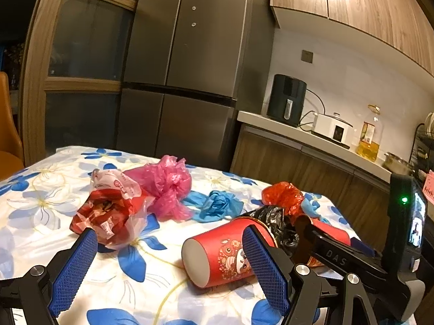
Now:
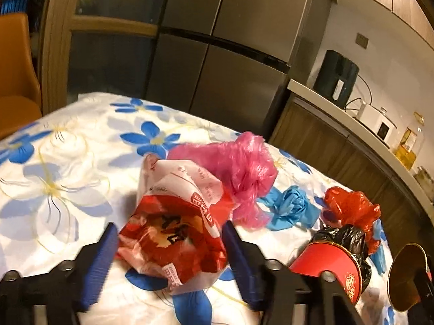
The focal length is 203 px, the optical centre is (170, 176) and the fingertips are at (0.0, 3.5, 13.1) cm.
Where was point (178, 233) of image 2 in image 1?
[110, 208]
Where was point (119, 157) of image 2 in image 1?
[87, 186]
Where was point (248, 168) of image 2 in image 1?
[166, 177]
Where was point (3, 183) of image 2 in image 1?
[10, 201]
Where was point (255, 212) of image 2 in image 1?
[181, 208]
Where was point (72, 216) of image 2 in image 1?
[56, 216]
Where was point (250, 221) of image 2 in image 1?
[177, 215]
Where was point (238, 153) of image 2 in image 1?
[157, 169]
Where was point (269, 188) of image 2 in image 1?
[186, 190]
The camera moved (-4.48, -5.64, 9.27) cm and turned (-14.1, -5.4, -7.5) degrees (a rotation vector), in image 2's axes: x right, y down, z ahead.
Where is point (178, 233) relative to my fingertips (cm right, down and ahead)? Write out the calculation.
In image 1: (110, 208)
Lens distortion: small
With the camera's turn undone = (110, 208) rotated by (14.1, 5.4, 7.5) degrees = (130, 151)
Disparity in y = 151 − 233 = -82 px
Pixels from centre = 151 − 176 = -25 px
Depth = (focal length × move down − pixels from centre × move ahead) / disparity = (203 × (-5.64) − (-25) × 9.27) / (-82) = (-1144.92 − (-231.75)) / (-82) = -913.17 / (-82) = 11.1 cm
Right of the camera = (x − centre x) × depth / focal length = (178 − 170) × 11.1 / 203 = 0.4 cm
Down from the camera = (y − centre y) × depth / focal length = (233 − 176) × 11.1 / 203 = 3.1 cm
From the fingertips = (right, down, depth) − fingertips = (0.4, 3.1, 11.1) − (0.0, 3.5, 13.1) = (0.4, -0.4, -2.0) cm
Between the fingers? yes
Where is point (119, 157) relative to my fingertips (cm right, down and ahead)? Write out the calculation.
In image 1: (87, 186)
Lens distortion: small
With the camera's turn undone = (87, 186) rotated by (14.1, 5.4, 7.5) degrees = (110, 126)
Disparity in y = 126 − 157 = -31 px
Pixels from centre = 126 − 176 = -50 px
Depth = (focal length × move down − pixels from centre × move ahead) / disparity = (203 × (-5.64) − (-50) × 9.27) / (-31) = (-1144.92 − (-463.5)) / (-31) = -681.42 / (-31) = 22.0 cm
Right of the camera = (x − centre x) × depth / focal length = (119 − 170) × 22.0 / 203 = -5.5 cm
Down from the camera = (y − centre y) × depth / focal length = (157 − 176) × 22.0 / 203 = -2.1 cm
From the fingertips = (right, down, depth) − fingertips = (-5.5, -2.1, 22.0) − (0.0, 3.5, 13.1) = (-5.5, -5.6, 8.9) cm
Between the fingers? no
